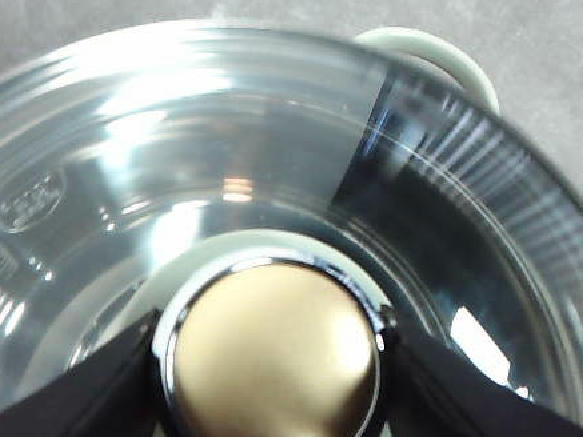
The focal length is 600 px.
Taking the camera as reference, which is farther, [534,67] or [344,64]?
[534,67]

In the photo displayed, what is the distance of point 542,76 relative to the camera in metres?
0.398

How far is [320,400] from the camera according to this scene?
0.105 metres

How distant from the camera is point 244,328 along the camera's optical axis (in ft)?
0.356

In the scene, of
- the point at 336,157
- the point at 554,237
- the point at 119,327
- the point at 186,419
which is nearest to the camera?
the point at 186,419

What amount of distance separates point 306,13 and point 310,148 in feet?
0.645

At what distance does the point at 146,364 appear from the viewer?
0.379 ft

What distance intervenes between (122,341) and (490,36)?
364 mm

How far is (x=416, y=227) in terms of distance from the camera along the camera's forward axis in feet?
0.728

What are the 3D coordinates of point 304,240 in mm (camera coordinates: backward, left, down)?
(-139, -3, 5)

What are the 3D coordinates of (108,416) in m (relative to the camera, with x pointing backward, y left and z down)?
(-0.098, 0.030, 0.032)

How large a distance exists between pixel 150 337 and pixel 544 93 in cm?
35.0

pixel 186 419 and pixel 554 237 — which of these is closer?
pixel 186 419

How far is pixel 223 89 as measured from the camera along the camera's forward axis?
0.213 m

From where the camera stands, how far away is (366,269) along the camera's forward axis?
23.3cm

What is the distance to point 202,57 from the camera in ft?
0.689

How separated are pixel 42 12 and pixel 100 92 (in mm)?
194

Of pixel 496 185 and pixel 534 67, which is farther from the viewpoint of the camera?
pixel 534 67

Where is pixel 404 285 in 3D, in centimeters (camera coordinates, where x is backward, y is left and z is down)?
(-22.9, -4.2, 2.5)

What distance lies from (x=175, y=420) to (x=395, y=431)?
0.147 feet

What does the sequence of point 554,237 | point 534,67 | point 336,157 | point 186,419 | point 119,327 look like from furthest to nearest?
point 534,67 → point 336,157 → point 554,237 → point 119,327 → point 186,419

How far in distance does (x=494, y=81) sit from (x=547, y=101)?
0.036 m

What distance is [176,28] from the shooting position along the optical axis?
0.693 feet
